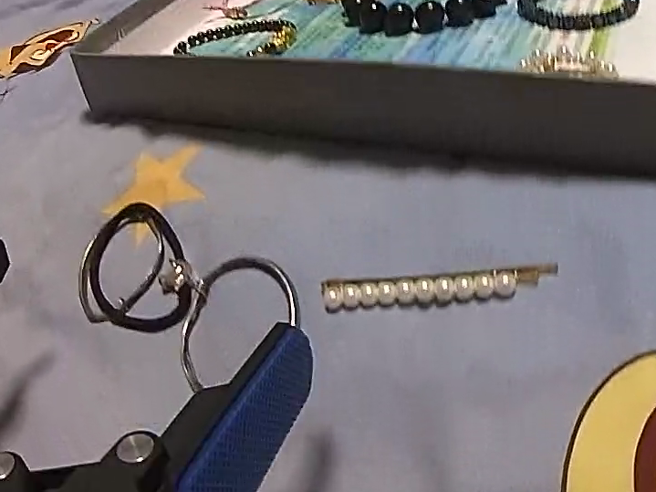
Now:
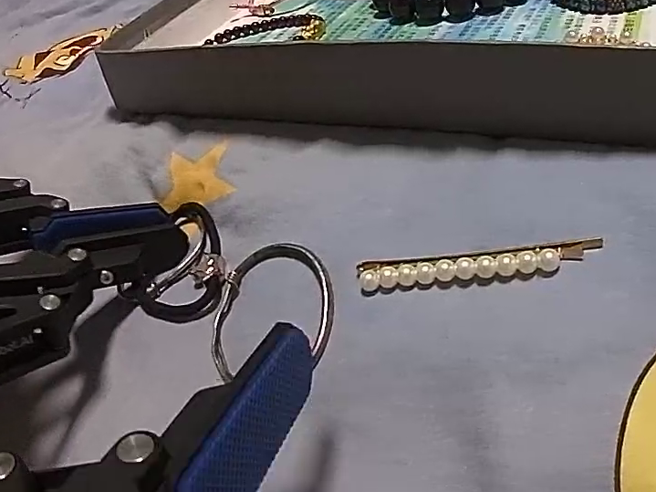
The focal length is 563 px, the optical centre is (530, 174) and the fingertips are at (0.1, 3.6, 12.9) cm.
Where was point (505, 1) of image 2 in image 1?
[474, 14]
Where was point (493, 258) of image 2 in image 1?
[452, 281]
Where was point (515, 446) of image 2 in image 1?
[471, 465]
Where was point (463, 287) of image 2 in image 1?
[422, 309]
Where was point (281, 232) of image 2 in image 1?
[248, 244]
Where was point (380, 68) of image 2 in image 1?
[347, 85]
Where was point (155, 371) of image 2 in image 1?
[127, 381]
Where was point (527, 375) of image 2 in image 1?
[484, 397]
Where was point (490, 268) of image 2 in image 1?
[449, 291]
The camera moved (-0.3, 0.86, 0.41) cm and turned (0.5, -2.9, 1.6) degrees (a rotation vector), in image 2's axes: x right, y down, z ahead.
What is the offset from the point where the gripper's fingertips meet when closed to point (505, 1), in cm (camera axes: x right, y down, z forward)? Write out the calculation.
In image 1: (474, 14)
Lens distortion: small
With the camera's turn undone = (474, 14) rotated by (-0.5, 2.9, -1.6) degrees = (498, 21)
Shift in y = 21 − 1 = 20 px
Pixels from centre = 21 − 174 = -153 px
Depth = (focal length × move down − pixels from centre × move ahead) ÷ shift = (563 × 0.86 − (-153) × 0.41) ÷ 20 = (484.18 − (-62.73)) ÷ 20 = 546.91 ÷ 20 = 27.3 cm
Right of the camera ≈ -1.3 cm
Down from the camera ≈ -8.7 cm
From the fingertips = (right, down, depth) − fingertips = (-1.3, -8.7, 27.3) − (0.1, 3.6, 12.9) = (-1.4, -12.3, 14.4) cm
Between the fingers? no
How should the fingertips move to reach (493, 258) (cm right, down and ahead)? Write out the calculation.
In image 1: (452, 281)
Lens distortion: small
With the camera's turn undone = (452, 281) rotated by (-0.5, 2.9, -1.6) degrees = (484, 287)
Shift in y = 287 − 258 = 29 px
Pixels from centre = 287 − 174 = 113 px
Depth = (focal length × move down − pixels from centre × move ahead) ÷ shift = (563 × 0.86 − 113 × 0.41) ÷ 29 = (484.18 − 46.33) ÷ 29 = 437.85 ÷ 29 = 15.1 cm
Right of the camera = (x − centre x) × depth ÷ focal length = (493 − 530) × 15.1 ÷ 563 = -1.0 cm
Down from the camera = (y − centre y) × depth ÷ focal length = (258 − 174) × 15.1 ÷ 563 = 2.3 cm
From the fingertips = (right, down, depth) − fingertips = (-1.0, 2.3, 15.1) − (0.1, 3.6, 12.9) = (-1.1, -1.3, 2.2) cm
Between the fingers? no
